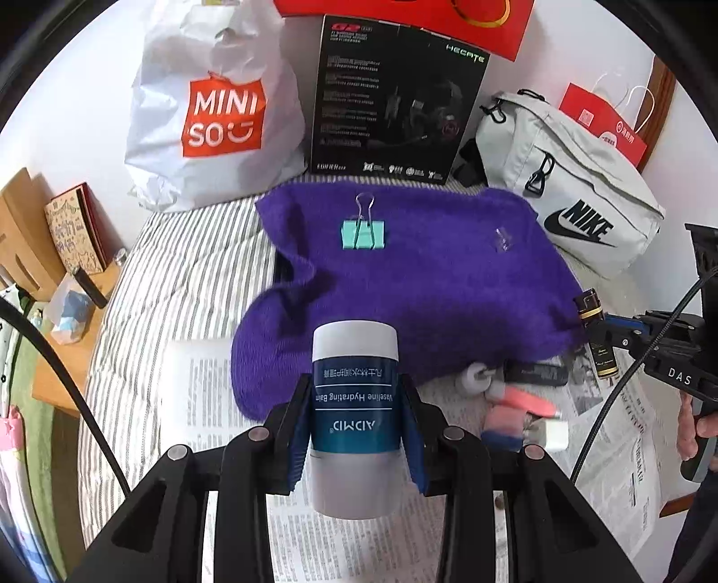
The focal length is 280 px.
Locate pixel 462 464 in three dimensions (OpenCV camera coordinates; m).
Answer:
(0.028, 0.040, 0.061)

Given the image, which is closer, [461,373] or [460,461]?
[460,461]

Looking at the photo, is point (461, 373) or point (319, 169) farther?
point (319, 169)

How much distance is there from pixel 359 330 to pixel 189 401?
154mm

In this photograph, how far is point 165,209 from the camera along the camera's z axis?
0.274 m

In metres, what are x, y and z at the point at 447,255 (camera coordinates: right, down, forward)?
(0.101, -0.061, 0.283)

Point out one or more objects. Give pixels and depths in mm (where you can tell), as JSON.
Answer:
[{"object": "teal binder clip", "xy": [362, 233], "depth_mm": 265}, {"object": "small clear cap", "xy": [501, 238]}, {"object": "purple towel", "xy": [426, 287], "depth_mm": 254}, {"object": "Miniso bag", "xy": [211, 103], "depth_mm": 180}]

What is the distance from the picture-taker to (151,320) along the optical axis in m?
0.205

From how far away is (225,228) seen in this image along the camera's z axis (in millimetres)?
278

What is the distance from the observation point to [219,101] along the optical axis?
179mm

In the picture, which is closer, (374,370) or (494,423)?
(374,370)

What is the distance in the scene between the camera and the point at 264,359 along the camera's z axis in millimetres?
161

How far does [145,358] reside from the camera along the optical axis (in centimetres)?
18.4

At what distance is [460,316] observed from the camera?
0.784 ft

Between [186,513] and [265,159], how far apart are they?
1.047 feet

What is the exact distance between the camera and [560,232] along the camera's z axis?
0.320 m

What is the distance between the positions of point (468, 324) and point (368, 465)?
188 mm

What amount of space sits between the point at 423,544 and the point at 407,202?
1.087 feet
